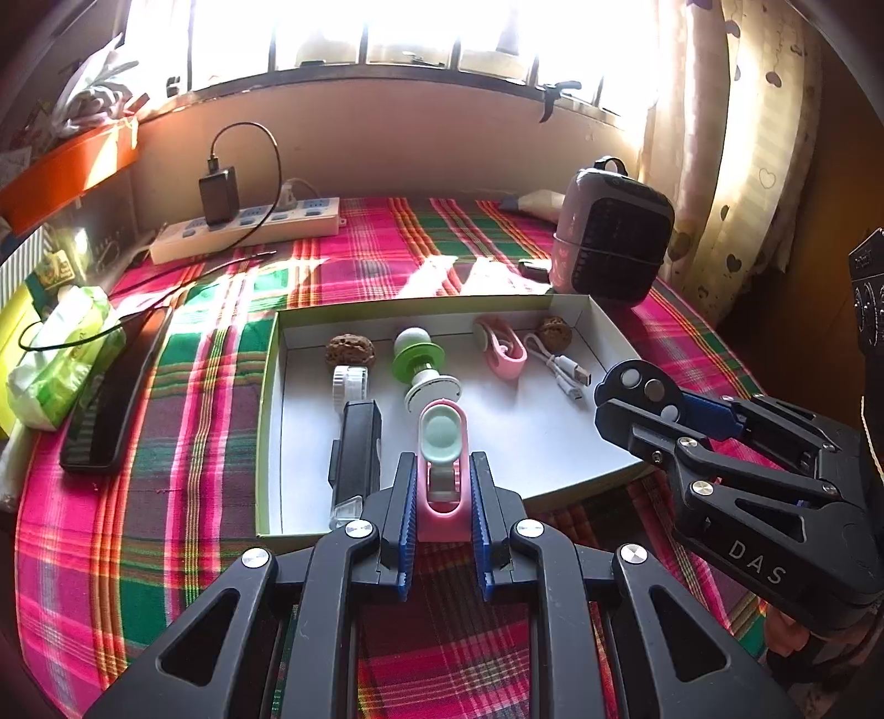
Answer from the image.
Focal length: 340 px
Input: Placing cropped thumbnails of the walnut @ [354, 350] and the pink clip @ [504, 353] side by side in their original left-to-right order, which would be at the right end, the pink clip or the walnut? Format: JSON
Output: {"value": "the pink clip"}
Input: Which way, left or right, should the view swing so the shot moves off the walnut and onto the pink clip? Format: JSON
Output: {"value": "right"}
